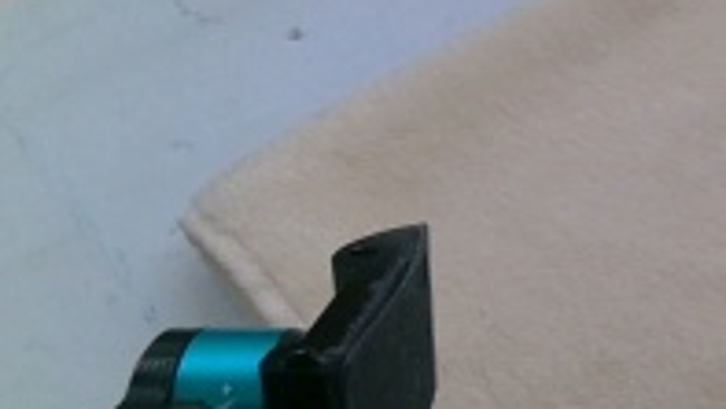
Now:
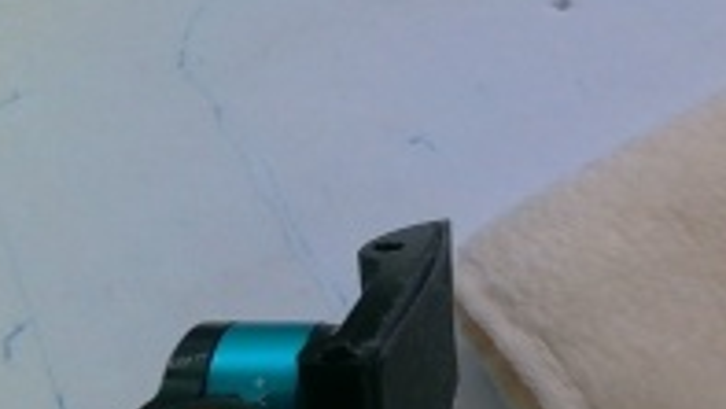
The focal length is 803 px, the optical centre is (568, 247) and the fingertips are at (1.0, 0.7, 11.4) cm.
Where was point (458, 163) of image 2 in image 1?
[212, 157]
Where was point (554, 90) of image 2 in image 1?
[287, 97]
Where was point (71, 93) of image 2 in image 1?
out of view
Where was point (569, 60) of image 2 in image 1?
[301, 75]
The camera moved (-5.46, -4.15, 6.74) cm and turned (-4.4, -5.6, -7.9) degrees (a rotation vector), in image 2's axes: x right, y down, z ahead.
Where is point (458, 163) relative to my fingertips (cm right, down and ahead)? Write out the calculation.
Same point in image 1: (212, 157)
Lens distortion: small
Corrected for the turn = (212, 157) rotated by (4.4, 5.6, 7.9) degrees = (317, 57)
Disparity in x = 317 - 458 = -141 px
Pixels from centre = 317 - 568 = -251 px
Depth = (focal length * move right - pixels from centre * move ahead) / disparity = (803 * (-5.46) - (-251) * 6.74) / (-141) = (-4384.38 - (-1691.74)) / (-141) = -2692.64 / (-141) = 19.1 cm
Right of the camera = (x - centre x) * depth / focal length = (458 - 568) * 19.1 / 803 = -2.6 cm
Down from the camera = (y - centre y) * depth / focal length = (163 - 247) * 19.1 / 803 = -2.0 cm
Offset = (right, down, depth) - fingertips = (-2.6, -2.0, 19.1) - (1.0, 0.7, 11.4) = (-3.6, -2.7, 7.7) cm
Between the fingers? no
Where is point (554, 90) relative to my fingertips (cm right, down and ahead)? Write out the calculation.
Same point in image 1: (287, 97)
Lens distortion: small
Corrected for the turn = (287, 97) rotated by (4.4, 5.6, 7.9) degrees = (395, 6)
Disparity in x = 395 - 554 = -159 px
Pixels from centre = 395 - 568 = -173 px
Depth = (focal length * move right - pixels from centre * move ahead) / disparity = (803 * (-5.46) - (-173) * 6.74) / (-159) = (-4384.38 - (-1166.02)) / (-159) = -3218.36 / (-159) = 20.2 cm
Right of the camera = (x - centre x) * depth / focal length = (554 - 568) * 20.2 / 803 = -0.4 cm
Down from the camera = (y - centre y) * depth / focal length = (90 - 247) * 20.2 / 803 = -3.9 cm
Offset = (right, down, depth) - fingertips = (-0.4, -3.9, 20.2) - (1.0, 0.7, 11.4) = (-1.4, -4.6, 8.8) cm
Between the fingers? no
